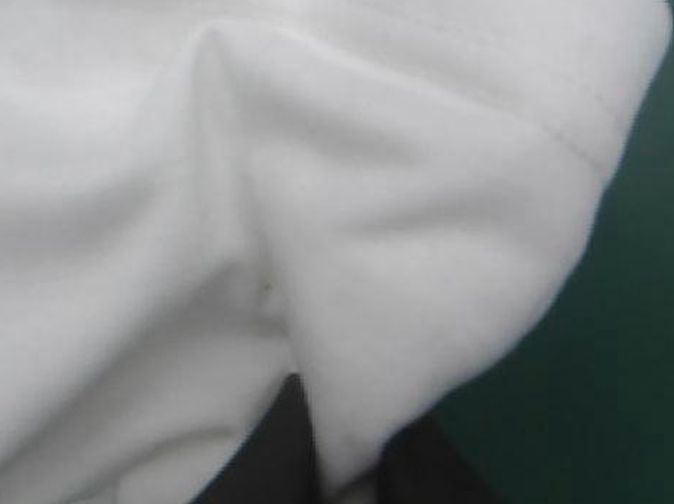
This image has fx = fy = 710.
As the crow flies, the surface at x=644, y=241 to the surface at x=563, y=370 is 3 cm.
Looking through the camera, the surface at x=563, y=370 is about 17 cm away.
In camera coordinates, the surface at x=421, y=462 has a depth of 9 cm.
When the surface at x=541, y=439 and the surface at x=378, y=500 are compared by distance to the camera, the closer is the surface at x=378, y=500.
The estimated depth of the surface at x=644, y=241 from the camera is 16 cm.
